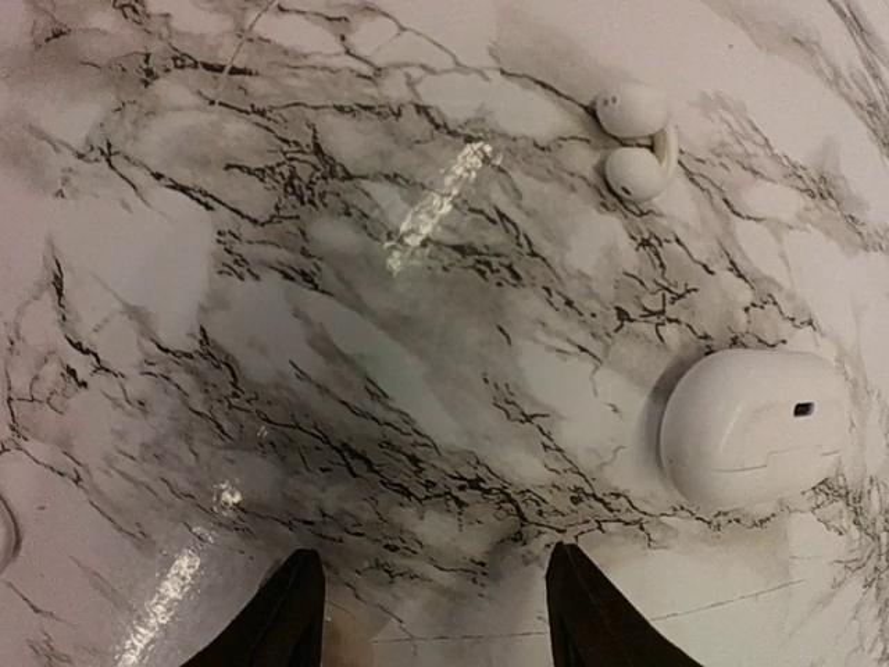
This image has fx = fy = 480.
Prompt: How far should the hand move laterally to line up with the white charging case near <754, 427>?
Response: 7.0 centimeters right

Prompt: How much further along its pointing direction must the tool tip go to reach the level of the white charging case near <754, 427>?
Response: about 0.8 centimeters

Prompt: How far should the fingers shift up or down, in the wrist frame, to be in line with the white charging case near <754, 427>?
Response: 3.0 centimeters up

